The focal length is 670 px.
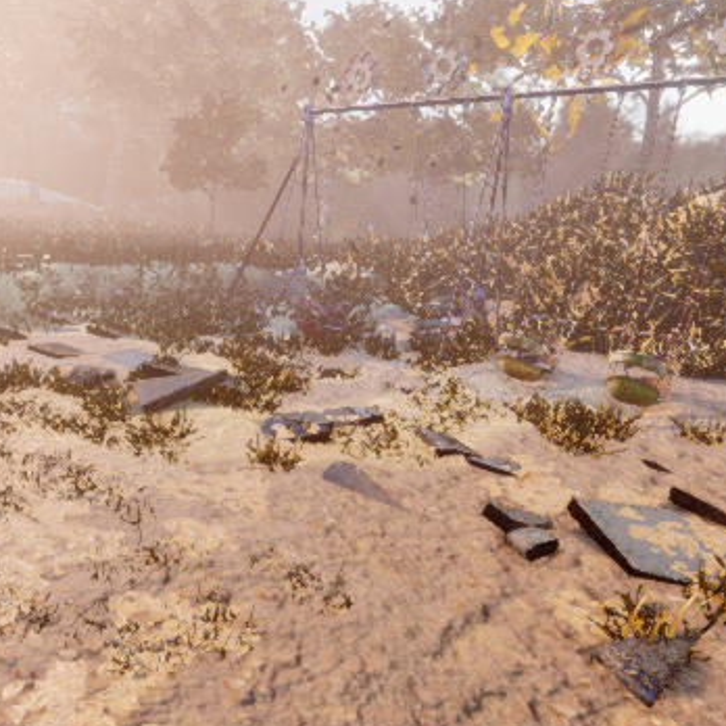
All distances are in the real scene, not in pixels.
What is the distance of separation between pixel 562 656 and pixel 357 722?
2.29 m

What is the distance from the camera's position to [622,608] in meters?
6.44

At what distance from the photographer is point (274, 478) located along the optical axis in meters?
8.69

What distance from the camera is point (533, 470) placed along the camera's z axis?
10.0 meters

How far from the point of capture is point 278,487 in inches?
333

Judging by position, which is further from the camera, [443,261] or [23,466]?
[443,261]

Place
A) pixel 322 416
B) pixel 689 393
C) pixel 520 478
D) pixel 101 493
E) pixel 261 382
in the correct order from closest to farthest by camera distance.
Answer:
pixel 101 493
pixel 520 478
pixel 322 416
pixel 261 382
pixel 689 393

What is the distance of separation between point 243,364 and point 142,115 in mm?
72592

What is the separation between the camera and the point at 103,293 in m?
22.0

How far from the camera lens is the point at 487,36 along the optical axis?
49667mm

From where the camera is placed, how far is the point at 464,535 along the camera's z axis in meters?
7.69

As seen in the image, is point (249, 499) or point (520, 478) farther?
point (520, 478)

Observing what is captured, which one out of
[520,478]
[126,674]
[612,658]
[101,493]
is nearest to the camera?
[126,674]

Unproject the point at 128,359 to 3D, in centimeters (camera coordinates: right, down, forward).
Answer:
(-529, -5, 1441)

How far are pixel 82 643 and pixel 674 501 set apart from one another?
7.79 meters

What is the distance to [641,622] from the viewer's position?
240 inches

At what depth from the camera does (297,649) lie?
469cm

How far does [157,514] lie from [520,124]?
5233 cm

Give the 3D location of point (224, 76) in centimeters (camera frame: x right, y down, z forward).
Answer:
(-1082, -2132, 5202)

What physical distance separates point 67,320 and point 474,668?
647 inches

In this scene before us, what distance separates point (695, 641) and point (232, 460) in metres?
5.78

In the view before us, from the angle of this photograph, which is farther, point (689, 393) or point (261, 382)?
point (689, 393)

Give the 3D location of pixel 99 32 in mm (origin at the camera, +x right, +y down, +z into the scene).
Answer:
(-19678, -24104, 49664)
